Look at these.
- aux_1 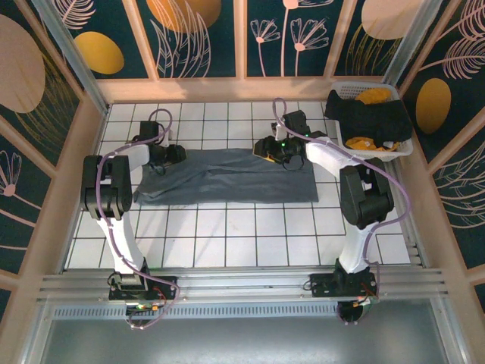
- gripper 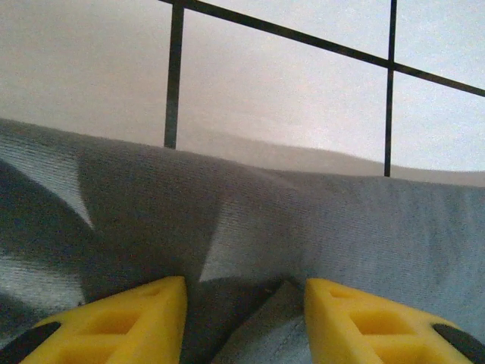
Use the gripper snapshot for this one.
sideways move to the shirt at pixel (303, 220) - 1.9 cm right
